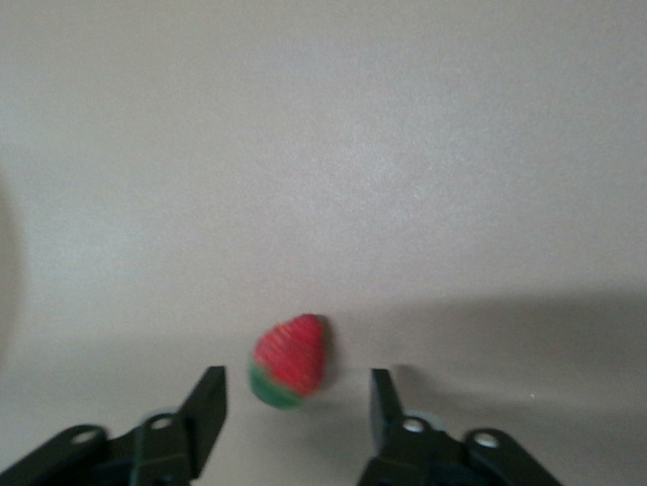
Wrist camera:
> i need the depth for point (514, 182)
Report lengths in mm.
It's about 157 mm away.
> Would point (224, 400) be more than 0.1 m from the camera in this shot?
yes
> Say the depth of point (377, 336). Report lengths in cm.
About 17.7 cm.
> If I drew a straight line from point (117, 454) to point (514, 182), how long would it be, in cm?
Somewhere around 16.5 cm.
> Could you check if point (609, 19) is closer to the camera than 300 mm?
yes
